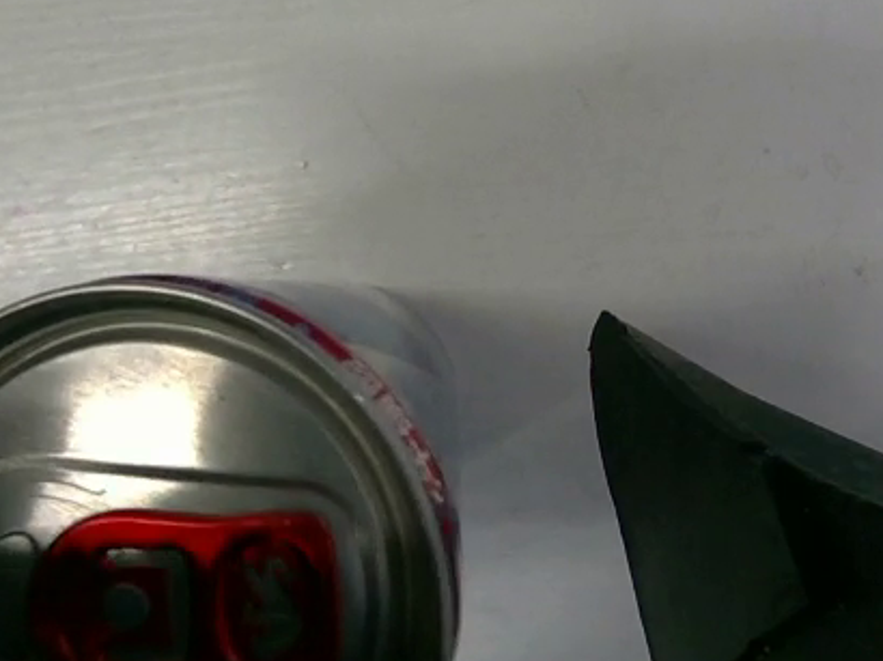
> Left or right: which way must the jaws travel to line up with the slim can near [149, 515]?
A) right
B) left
B) left
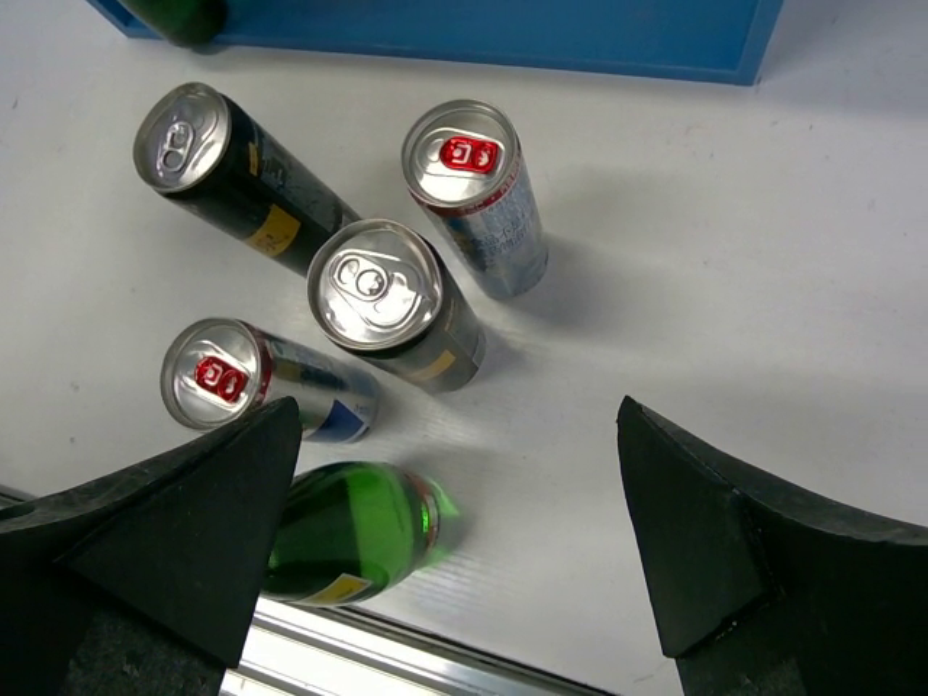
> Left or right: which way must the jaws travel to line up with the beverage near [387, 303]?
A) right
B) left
B) left
